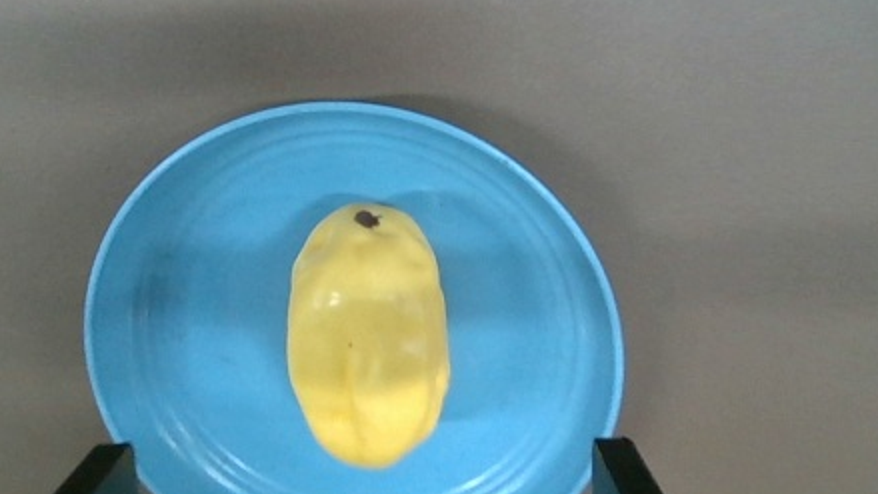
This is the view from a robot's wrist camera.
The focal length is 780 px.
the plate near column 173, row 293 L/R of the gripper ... left
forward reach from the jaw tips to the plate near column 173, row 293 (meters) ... 0.132
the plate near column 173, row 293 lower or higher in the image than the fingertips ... higher
